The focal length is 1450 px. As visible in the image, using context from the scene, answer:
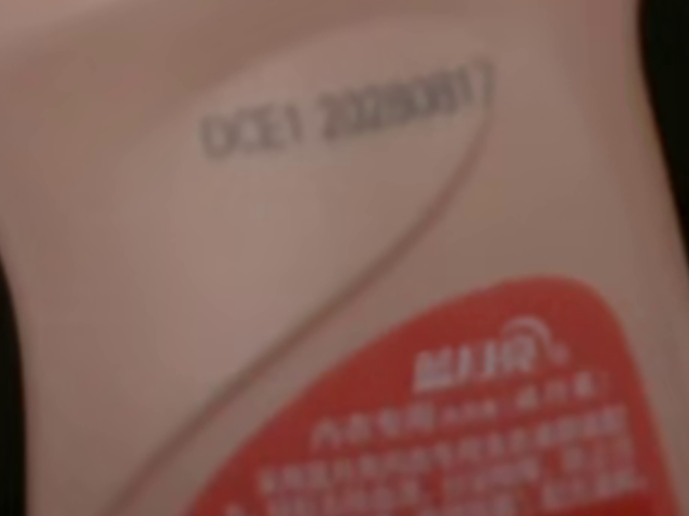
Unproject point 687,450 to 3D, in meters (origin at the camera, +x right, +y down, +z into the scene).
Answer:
(0.022, 0.013, 0.096)

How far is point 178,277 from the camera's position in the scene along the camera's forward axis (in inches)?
3.48

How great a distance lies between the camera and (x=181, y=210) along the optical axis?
8.7 centimetres

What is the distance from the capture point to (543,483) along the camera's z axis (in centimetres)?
9.1

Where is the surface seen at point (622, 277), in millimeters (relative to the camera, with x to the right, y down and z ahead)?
(17, 1, 91)

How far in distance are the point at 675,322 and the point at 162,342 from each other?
0.110 ft

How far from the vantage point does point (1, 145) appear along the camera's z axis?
3.60 inches

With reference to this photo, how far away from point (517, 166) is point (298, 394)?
19 millimetres

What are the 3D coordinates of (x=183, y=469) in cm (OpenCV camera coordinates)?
(-1.0, 1.3, 9.2)

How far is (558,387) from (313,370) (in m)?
0.015

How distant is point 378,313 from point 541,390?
1.1 centimetres

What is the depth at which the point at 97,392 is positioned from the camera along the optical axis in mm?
94

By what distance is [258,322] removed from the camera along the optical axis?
88 mm

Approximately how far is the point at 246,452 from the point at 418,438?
1.1 centimetres

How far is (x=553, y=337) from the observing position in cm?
8.9

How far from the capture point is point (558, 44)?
87 millimetres

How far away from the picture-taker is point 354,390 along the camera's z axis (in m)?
0.089

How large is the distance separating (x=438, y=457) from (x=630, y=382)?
13mm
